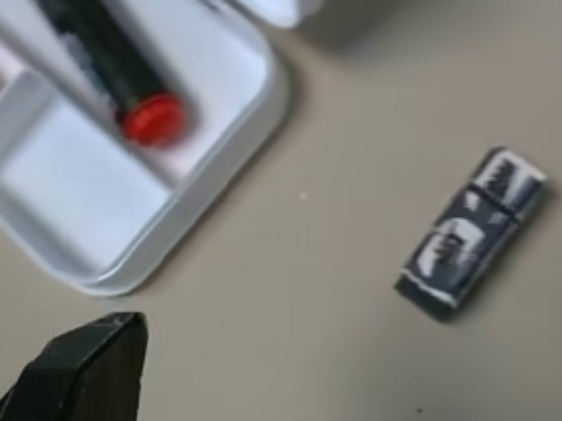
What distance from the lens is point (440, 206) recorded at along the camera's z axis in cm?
20.7

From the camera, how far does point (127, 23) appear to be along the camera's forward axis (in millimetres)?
237

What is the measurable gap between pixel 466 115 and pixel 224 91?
0.218 ft

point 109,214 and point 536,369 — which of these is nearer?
point 536,369

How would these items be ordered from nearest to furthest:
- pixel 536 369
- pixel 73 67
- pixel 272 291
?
pixel 536 369, pixel 272 291, pixel 73 67

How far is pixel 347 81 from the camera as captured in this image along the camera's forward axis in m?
0.222

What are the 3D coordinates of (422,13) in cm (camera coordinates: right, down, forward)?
(3.9, -5.4, 22.3)

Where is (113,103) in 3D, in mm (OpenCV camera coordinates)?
(-45, -28, 220)

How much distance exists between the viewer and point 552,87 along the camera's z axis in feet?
0.681

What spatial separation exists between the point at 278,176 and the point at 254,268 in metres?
0.026

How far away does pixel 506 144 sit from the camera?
207mm

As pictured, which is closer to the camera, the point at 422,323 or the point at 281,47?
the point at 422,323

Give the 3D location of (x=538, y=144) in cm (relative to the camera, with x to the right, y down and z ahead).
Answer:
(6.7, -1.7, 20.5)

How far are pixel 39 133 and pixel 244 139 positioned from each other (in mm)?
62

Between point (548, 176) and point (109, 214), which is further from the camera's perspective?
point (109, 214)

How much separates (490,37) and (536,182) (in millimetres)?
46

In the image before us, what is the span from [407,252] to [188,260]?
2.36 inches

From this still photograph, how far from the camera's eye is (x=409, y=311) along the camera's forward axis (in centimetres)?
20.2

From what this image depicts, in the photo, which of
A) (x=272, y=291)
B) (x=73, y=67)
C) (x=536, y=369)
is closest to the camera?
(x=536, y=369)

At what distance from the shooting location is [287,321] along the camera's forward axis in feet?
0.683

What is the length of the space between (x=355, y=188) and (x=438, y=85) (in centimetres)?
3.5

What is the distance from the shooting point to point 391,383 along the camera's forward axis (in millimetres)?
198

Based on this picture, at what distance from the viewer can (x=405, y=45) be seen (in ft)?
0.725
